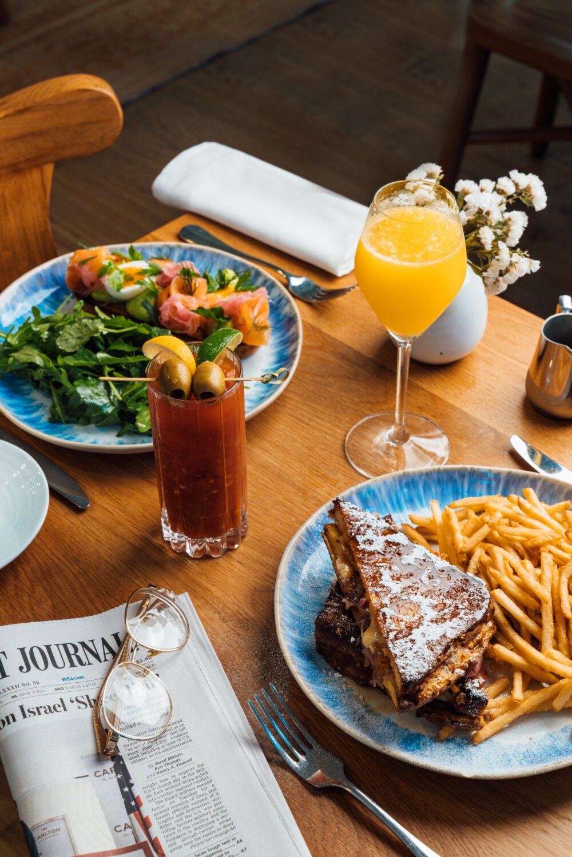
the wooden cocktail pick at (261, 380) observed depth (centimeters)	86
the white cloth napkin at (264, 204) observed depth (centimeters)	128
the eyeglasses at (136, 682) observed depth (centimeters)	86
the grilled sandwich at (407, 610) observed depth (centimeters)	83
